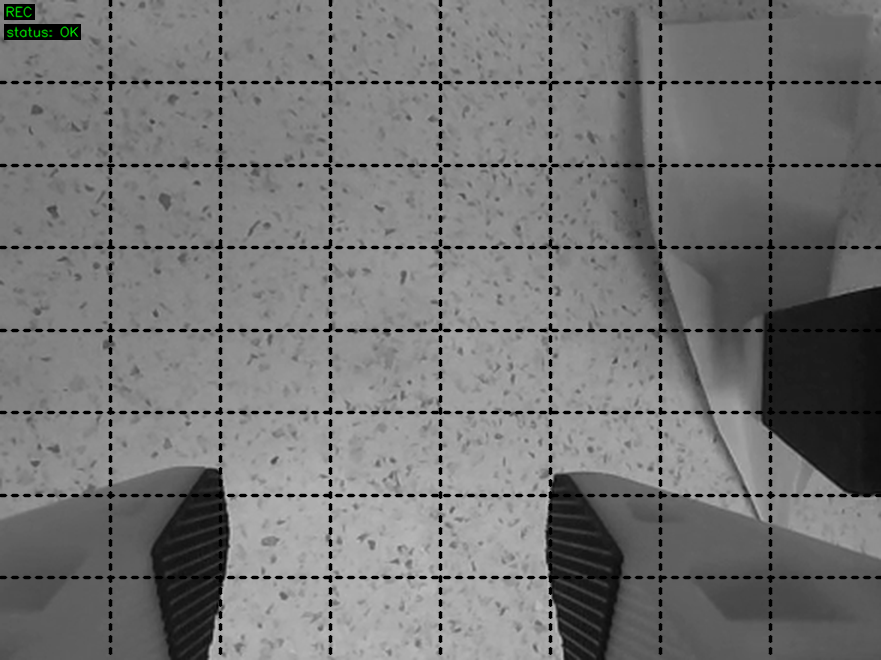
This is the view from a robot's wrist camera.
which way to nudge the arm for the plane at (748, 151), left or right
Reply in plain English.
The plane at (748, 151)? right.
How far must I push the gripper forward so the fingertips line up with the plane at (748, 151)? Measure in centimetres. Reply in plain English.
22.7 cm more.
